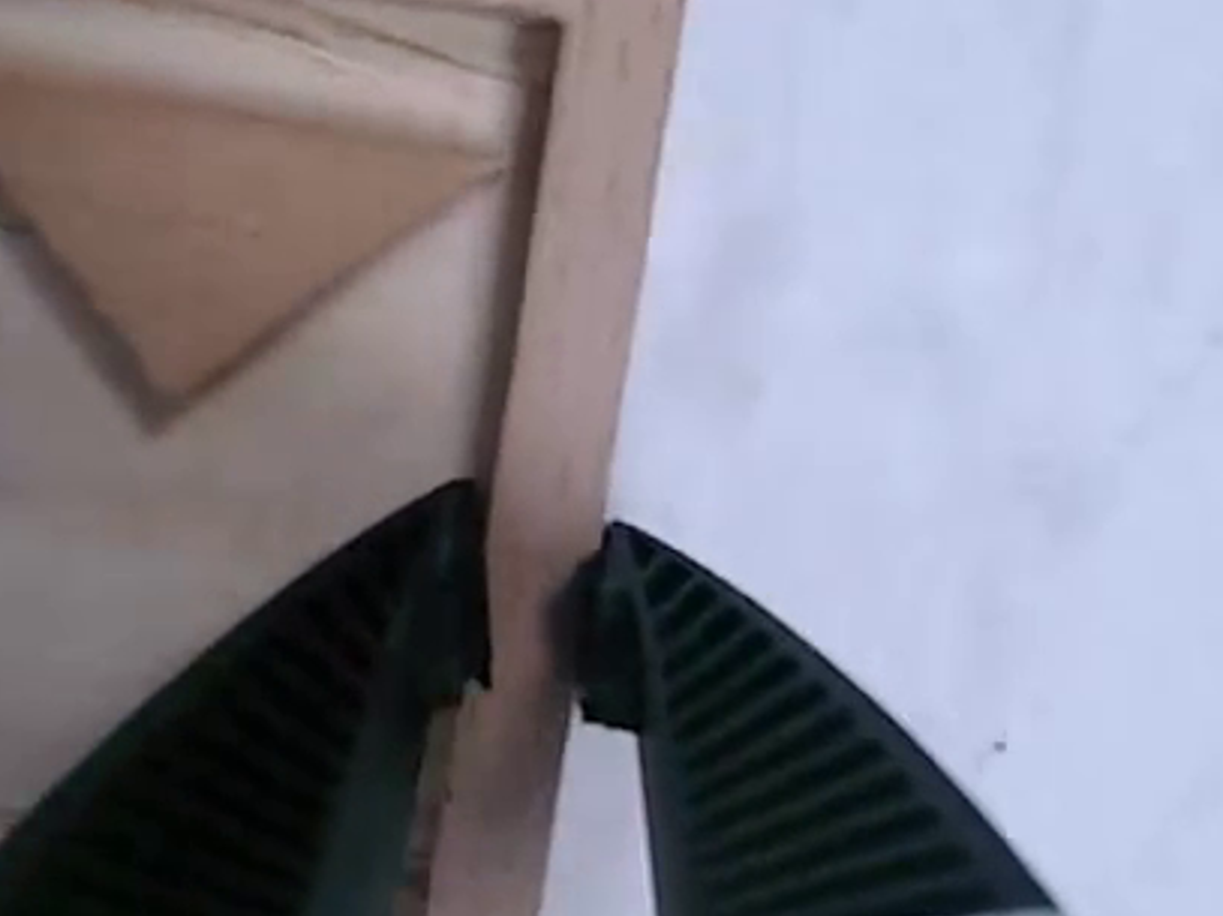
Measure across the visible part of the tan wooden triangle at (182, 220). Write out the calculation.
Physical size ~ 2.8 cm
Endpoints: (151, 386), (204, 103)
Size in the image = sqrt((204 - 151)**2 + (386 - 103)**2) = 288 px
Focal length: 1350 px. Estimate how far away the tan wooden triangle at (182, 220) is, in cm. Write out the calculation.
Distance = focal length * physical size / size in the image = 1350 * 2.8 / 288 = 13.1 cm
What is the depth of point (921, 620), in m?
0.140
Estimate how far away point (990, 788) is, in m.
0.143
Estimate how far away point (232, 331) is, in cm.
13.3
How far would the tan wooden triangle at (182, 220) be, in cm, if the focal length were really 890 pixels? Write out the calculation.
Distance = focal length * physical size / size in the image = 890 * 2.8 / 288 = 8.7 cm
